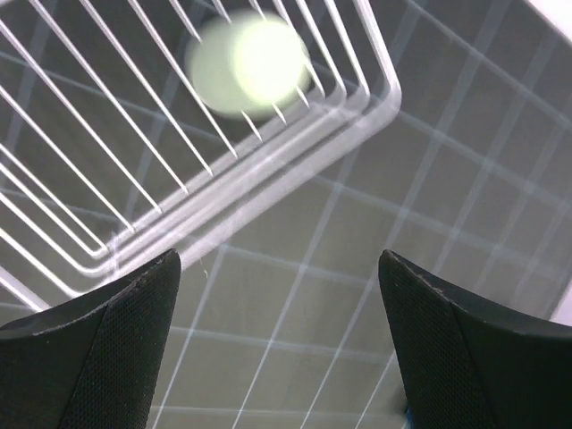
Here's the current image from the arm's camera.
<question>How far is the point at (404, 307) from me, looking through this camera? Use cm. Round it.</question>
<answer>12 cm</answer>
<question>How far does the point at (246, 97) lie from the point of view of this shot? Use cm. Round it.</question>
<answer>24 cm</answer>
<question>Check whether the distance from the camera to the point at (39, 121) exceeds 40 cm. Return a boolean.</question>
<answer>false</answer>
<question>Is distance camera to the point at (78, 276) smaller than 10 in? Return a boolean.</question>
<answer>false</answer>
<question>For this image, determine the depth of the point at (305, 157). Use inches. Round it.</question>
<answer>15 in</answer>
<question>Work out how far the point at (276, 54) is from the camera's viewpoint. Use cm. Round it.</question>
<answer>23 cm</answer>
